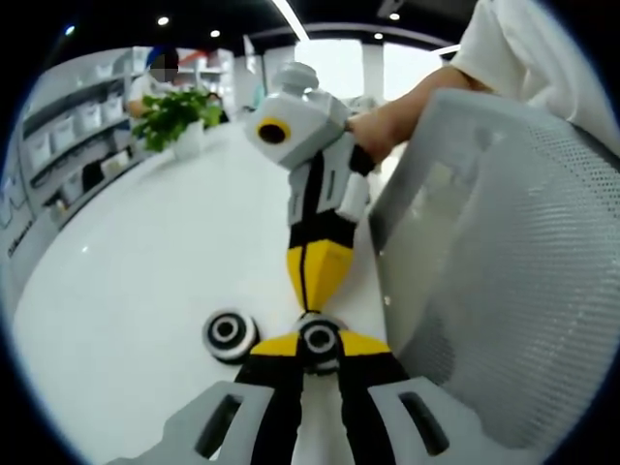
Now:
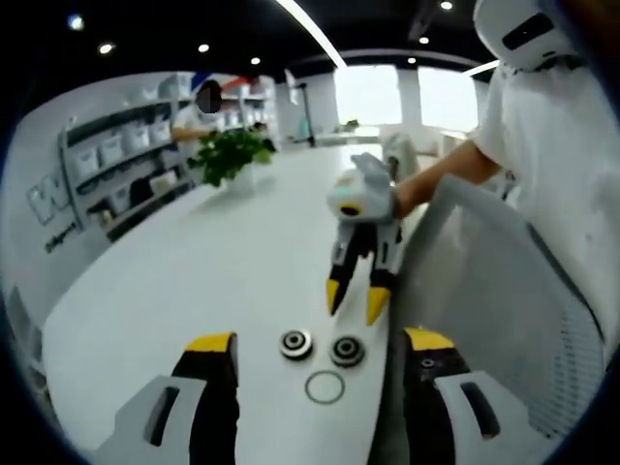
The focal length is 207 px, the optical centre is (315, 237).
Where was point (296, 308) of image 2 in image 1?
[234, 276]
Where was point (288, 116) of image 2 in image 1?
[244, 87]
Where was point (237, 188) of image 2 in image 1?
[184, 151]
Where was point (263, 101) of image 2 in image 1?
[220, 74]
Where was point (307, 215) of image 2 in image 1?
[256, 167]
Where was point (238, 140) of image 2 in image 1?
[183, 98]
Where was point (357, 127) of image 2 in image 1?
hidden
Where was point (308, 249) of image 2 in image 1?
[254, 199]
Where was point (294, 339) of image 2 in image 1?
[227, 328]
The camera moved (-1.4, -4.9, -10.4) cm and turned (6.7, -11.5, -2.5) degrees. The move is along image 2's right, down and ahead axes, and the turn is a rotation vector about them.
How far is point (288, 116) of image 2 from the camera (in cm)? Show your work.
In image 1: (244, 87)
Lens distortion: too large to triangulate
Depth ≈ 431.0 cm
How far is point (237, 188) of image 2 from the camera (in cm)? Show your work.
In image 1: (184, 151)
Lens distortion: too large to triangulate
Depth ≈ 82.5 cm
